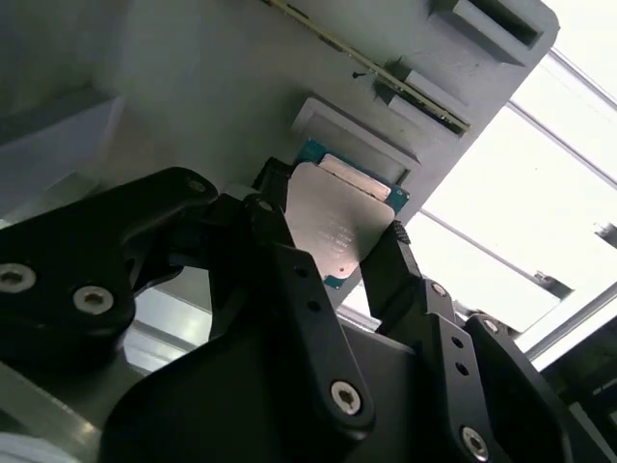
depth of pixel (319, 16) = 14.7 centimeters
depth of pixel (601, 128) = 17.5 centimeters
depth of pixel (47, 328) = 5.6 centimeters
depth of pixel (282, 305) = 7.8 centimeters
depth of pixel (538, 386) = 9.5 centimeters
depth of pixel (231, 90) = 16.1 centimeters
